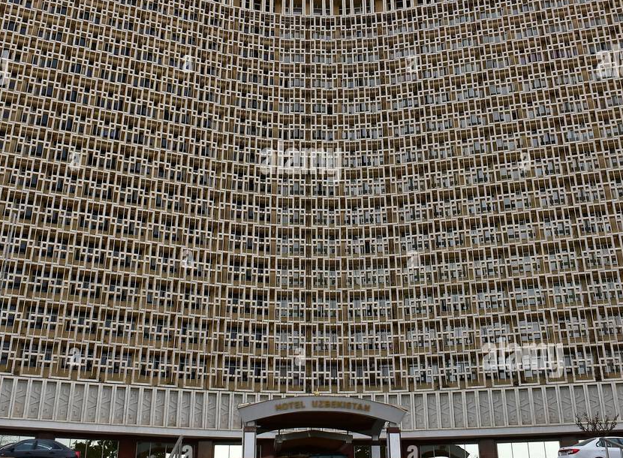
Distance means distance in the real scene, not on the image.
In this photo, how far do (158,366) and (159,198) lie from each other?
16871mm

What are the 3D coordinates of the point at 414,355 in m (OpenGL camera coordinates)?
(10.13, -12.40, -71.03)

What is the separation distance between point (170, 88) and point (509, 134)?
121 feet

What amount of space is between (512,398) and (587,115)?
98.9ft

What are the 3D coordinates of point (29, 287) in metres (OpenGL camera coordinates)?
(-25.82, -5.39, -65.36)

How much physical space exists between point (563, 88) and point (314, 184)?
2853 centimetres

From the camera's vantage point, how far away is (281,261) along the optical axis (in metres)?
75.5

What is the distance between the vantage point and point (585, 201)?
7161 cm

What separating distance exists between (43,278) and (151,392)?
14.5 m

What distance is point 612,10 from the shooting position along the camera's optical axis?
77.4 meters

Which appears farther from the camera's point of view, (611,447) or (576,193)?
(576,193)

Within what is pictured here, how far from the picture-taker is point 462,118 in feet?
255

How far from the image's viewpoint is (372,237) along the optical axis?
76.2 m

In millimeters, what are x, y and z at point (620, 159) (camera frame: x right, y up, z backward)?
(31086, 7009, -72167)

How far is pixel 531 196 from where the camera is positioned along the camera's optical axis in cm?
7320

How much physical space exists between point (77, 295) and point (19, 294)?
509 cm

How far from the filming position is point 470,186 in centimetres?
7513

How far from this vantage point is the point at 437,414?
68.6 meters

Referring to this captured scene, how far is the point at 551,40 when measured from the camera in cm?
7812
